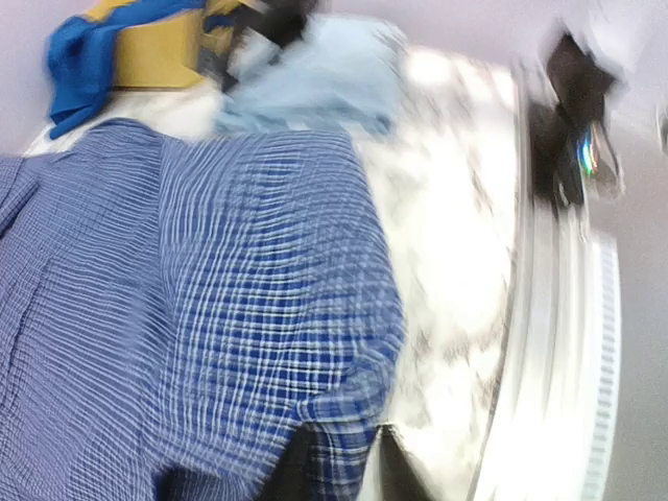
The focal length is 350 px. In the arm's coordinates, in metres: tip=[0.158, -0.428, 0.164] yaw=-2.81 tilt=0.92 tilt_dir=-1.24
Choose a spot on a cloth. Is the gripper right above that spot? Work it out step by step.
Cloth: pixel (200, 307)
Going straight down, the gripper lands at: (345, 435)
Offset right in the picture ≈ -0.109 m
Offset up in the picture ≈ 0.091 m
Picture right, in the arm's axes = (cos(yaw), sin(yaw)) = (cos(-2.81), sin(-2.81)) = (-0.946, -0.326)
Picture up, in the arm's axes = (-sin(yaw), cos(yaw)) = (0.326, -0.946)
Move = offset right · picture right + offset up · picture up = -0.109 · (-0.946, -0.326) + 0.091 · (0.326, -0.946) = (0.133, -0.051) m
Goal = tip + move = (0.158, -0.428) + (0.133, -0.051) = (0.291, -0.479) m
Distance to move = √(0.133² + (-0.051)²) = 0.142 m
Lined up (within 0.02 m)? 0.142 ≥ 0.02, so no
